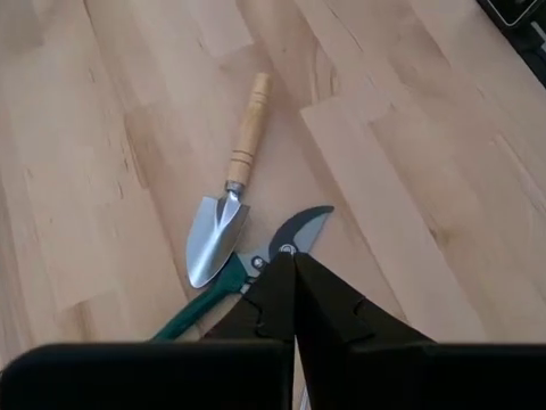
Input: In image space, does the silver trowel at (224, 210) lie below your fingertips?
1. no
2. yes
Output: 1. no
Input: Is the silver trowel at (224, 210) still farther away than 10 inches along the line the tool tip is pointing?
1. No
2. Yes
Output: 1. No
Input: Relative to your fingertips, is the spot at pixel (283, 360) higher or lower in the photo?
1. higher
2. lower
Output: 2. lower
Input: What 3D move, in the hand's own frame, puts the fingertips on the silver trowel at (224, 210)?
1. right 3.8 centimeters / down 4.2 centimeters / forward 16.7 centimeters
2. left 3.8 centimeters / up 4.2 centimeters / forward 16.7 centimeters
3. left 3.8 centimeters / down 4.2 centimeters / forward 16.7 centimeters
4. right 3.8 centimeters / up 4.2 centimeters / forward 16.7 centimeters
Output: 3. left 3.8 centimeters / down 4.2 centimeters / forward 16.7 centimeters
